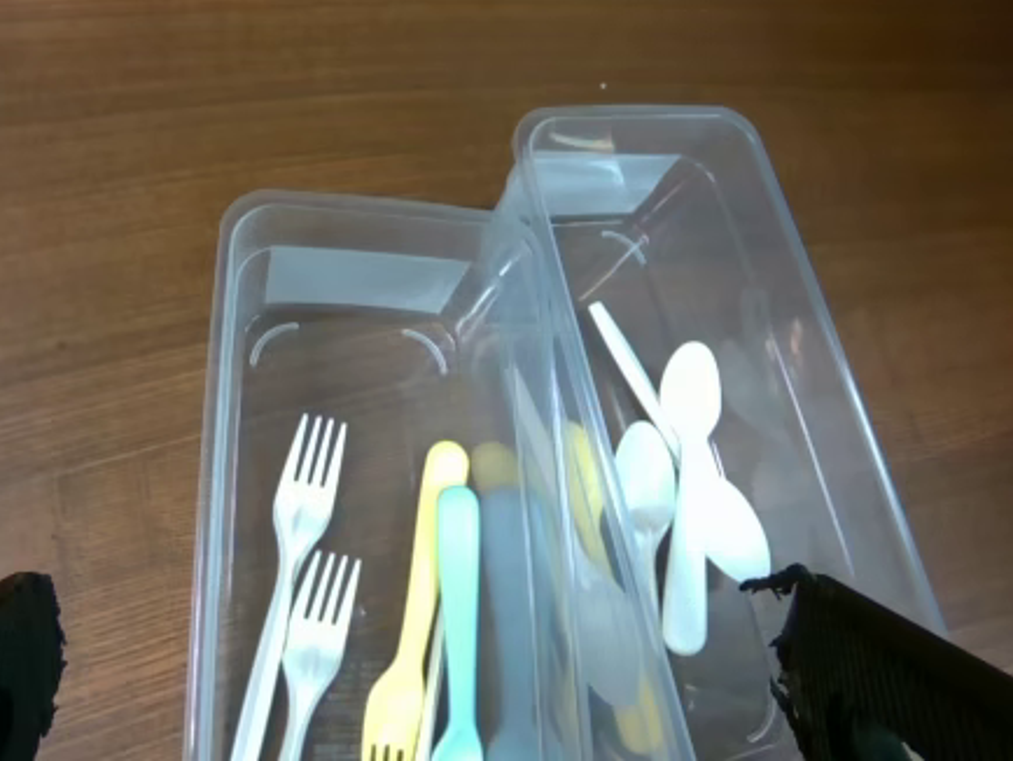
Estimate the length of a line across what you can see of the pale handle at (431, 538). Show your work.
True size ≈ 10.2 cm
Opposite edges: (407, 663), (451, 443)
Size in pixels = sqrt((451 - 407)^2 + (663 - 443)^2) = 224 px
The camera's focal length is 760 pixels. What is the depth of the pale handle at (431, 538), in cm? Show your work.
Distance = focal length * true size / size in pixels = 760 * 10.2 / 224 = 34.6 cm
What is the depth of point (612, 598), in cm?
37.0
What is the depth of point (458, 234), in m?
0.325
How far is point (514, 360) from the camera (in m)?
0.403
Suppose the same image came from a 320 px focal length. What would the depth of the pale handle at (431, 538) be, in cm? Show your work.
Distance = focal length * true size / size in pixels = 320 * 10.2 / 224 = 14.6 cm
